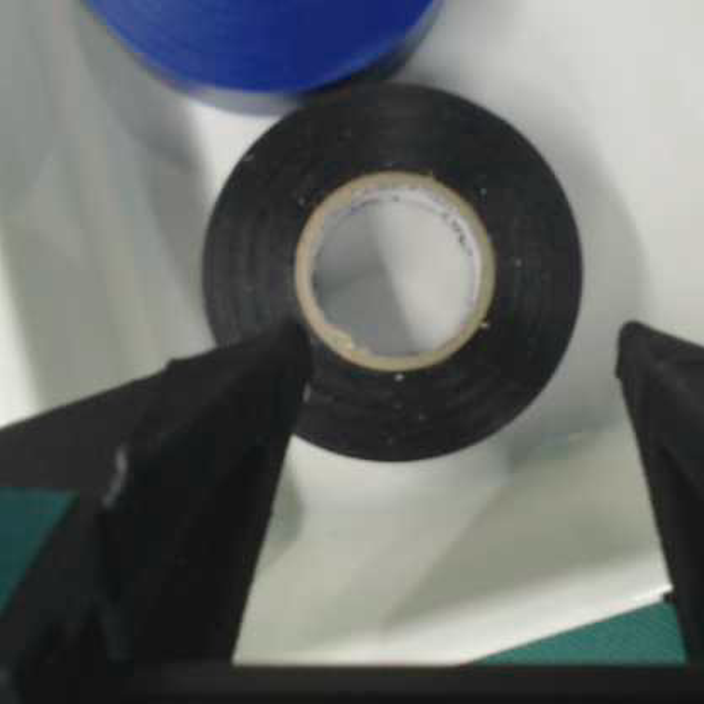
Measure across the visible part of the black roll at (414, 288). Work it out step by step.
Real size: about 7.0 cm
Edge pixels: (274, 128), (520, 409)
Size in the image = sqrt((520 - 274)^2 + (409 - 128)^2) = 373 px
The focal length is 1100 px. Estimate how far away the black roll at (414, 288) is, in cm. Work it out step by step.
Distance from the camera = focal length * real size / size in the image = 1100 * 7.0 / 373 = 20.6 cm
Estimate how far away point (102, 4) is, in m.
0.20
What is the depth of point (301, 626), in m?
0.19
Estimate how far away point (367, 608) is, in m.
0.19
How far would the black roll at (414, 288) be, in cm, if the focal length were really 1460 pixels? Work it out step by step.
Distance from the camera = focal length * real size / size in the image = 1460 * 7.0 / 373 = 27.4 cm
